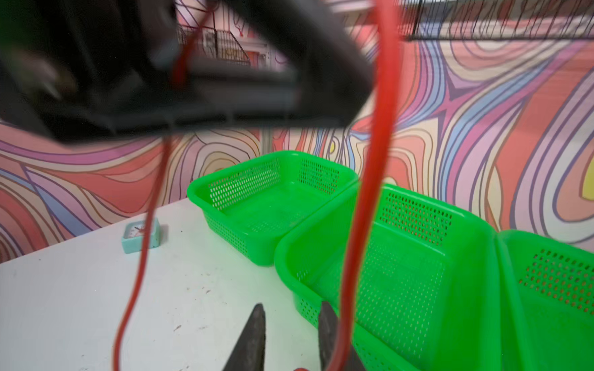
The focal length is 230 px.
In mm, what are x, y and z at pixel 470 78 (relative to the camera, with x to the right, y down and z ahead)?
(326, -189, 436)

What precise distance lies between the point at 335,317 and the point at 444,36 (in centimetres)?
55.0

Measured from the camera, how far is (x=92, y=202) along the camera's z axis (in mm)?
514

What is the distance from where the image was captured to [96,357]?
27.7 cm

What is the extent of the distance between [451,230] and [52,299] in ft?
2.340

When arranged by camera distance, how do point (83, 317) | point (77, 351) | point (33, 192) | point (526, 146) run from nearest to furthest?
point (77, 351) < point (83, 317) < point (526, 146) < point (33, 192)

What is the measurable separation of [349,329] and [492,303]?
0.318 m

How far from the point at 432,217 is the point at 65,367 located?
634 mm

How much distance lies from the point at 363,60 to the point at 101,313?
46.1 centimetres

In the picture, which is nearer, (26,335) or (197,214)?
(26,335)

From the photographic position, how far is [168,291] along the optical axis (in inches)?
14.41

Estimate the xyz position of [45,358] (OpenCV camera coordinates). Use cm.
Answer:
(-31.7, 20.5, 27.1)

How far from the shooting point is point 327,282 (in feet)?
1.312

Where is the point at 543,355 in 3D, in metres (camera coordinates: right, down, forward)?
(0.340, 0.219, 0.325)

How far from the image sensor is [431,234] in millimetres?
497

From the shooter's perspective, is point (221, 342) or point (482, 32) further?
point (482, 32)

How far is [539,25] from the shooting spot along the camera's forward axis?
36.8 cm

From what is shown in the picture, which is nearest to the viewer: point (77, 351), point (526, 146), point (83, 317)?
point (77, 351)

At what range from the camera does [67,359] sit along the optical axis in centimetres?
27.3

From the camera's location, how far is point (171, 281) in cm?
38.3

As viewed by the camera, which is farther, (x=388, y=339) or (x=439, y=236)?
(x=439, y=236)

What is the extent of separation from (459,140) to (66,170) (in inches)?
32.51

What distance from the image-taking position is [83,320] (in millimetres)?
314
